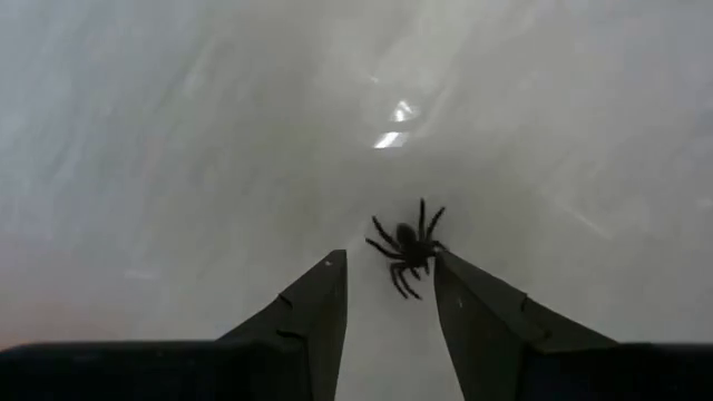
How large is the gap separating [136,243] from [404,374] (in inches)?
4.28

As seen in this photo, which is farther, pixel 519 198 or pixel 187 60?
pixel 519 198

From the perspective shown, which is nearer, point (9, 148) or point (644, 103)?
point (9, 148)

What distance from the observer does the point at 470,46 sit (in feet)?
0.375

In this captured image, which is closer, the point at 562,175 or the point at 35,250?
the point at 35,250

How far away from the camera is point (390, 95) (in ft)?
0.375

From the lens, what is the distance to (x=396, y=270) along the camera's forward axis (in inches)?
5.13

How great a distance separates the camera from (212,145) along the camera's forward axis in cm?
11.0

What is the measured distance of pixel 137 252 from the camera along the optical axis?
0.115 m

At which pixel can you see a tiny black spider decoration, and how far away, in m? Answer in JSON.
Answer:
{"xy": [407, 247], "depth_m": 0.129}

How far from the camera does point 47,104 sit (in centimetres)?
10.1

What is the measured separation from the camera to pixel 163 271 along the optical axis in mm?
118

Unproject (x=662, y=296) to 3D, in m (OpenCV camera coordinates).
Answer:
(0.129, 0.040, 0.153)

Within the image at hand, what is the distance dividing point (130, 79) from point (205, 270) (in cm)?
6.2

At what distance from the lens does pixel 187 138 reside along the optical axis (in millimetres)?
109

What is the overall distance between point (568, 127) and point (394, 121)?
0.207ft

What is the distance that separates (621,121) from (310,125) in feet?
0.364

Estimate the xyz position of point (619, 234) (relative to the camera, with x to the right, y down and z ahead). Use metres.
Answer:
(0.103, 0.012, 0.141)
